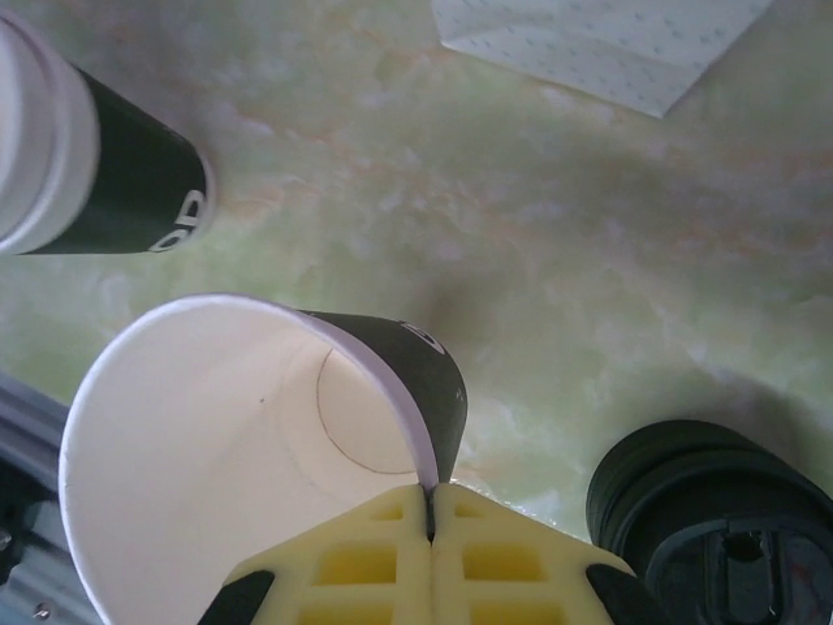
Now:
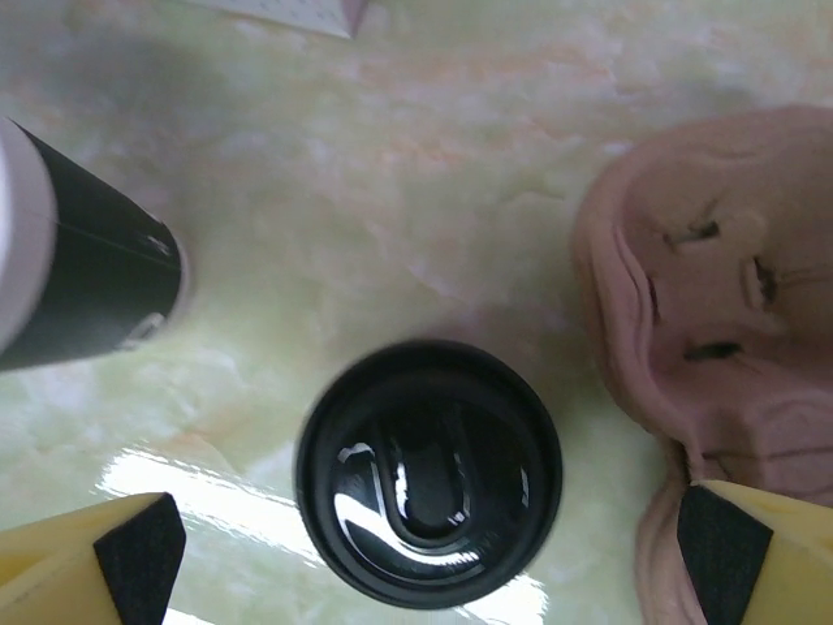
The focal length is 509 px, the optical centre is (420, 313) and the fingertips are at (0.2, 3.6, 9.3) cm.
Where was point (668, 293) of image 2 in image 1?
out of view
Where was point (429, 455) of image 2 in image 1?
[759, 567]
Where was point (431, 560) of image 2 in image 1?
out of view
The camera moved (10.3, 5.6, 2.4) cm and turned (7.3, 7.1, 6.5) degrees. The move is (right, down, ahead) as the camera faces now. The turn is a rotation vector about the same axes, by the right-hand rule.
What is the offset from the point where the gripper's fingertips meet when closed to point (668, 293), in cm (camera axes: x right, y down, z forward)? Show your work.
Same point in image 1: out of view, so can't triangulate
Estimated depth: about 19.8 cm
Right of the camera = (x - centre x) * depth / focal length = (668 - 420) * 19.8 / 509 = 9.6 cm
Down from the camera = (y - centre y) * depth / focal length = (293 - 313) * 19.8 / 509 = -0.8 cm
From the fingertips = (right, down, depth) - fingertips = (9.6, -0.8, 19.8) - (0.2, 3.6, 9.3) = (9.4, -4.4, 10.5) cm
Between the fingers? no
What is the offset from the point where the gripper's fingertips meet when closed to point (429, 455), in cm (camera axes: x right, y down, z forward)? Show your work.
Same point in image 1: (759, 567)
Lens distortion: small
Without the rotation = (759, 567) rotated by (-7.3, -7.1, -6.5) degrees = (722, 593)
Parallax in x = 722 - 429 = 293 px
Pixels from centre = 722 - 420 = 302 px
Depth = (focal length * move right - pixels from centre * move ahead) / parallax = (509 * 10.3 - 302 * 2.4) / 293 = (5242.7 - 724.8) / 293 = 4517.9 / 293 = 15.4 cm
Right of the camera = (x - centre x) * depth / focal length = (429 - 420) * 15.4 / 509 = 0.3 cm
Down from the camera = (y - centre y) * depth / focal length = (455 - 313) * 15.4 / 509 = 4.3 cm
From the fingertips = (right, down, depth) - fingertips = (0.3, 4.3, 15.4) - (0.2, 3.6, 9.3) = (0.1, 0.7, 6.1) cm
Between the fingers? no
